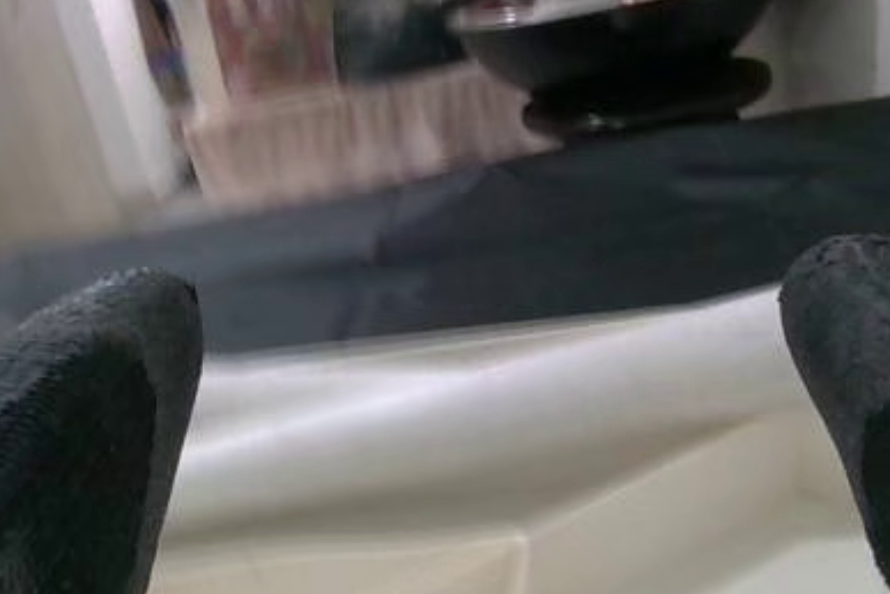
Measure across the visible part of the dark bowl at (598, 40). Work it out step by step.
Real span ≈ 29.0 cm
Endpoints: (473, 55), (758, 22)
Span in the image = sqrt((758 - 473)^2 + (55 - 22)^2) = 287 px
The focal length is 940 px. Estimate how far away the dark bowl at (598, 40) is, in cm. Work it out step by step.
Distance = focal length * real span / span in the image = 940 * 29.0 / 287 = 95.0 cm
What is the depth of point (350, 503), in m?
0.277
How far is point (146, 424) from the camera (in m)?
0.083
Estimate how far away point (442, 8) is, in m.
1.268
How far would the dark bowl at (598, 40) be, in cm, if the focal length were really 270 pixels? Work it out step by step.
Distance = focal length * real span / span in the image = 270 * 29.0 / 287 = 27.3 cm
